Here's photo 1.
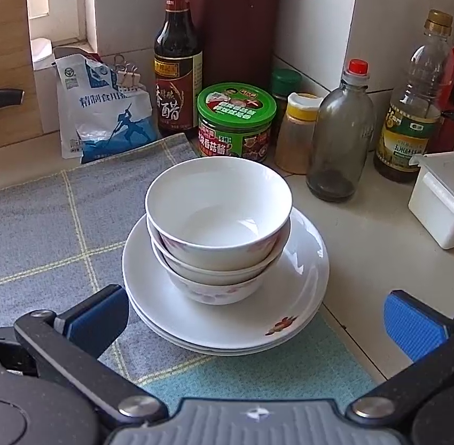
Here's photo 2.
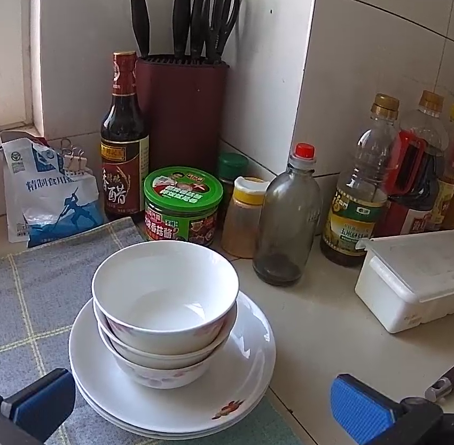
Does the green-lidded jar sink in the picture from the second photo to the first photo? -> no
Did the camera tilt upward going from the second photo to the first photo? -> no
